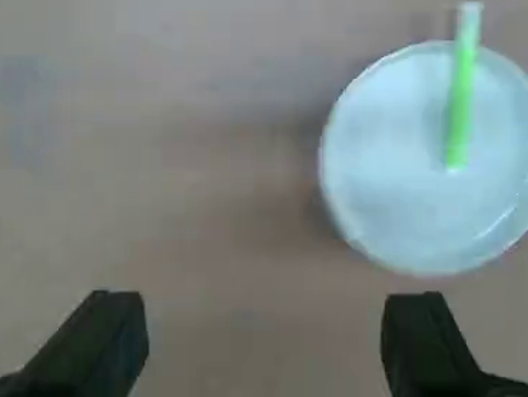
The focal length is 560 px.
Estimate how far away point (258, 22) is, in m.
0.43
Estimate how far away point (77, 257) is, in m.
0.45
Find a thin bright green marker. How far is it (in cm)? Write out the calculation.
Pixel: (461, 86)
Edge pixels: (455, 171), (469, 1)
Size in pixels = √((469 − 455)² + (171 − 1)²) = 171 px
True size ≈ 13.3 cm
Distance from the camera = focal length × true size / size in pixels = 560 × 13.3 / 171 = 43.6 cm
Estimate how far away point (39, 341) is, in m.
0.46
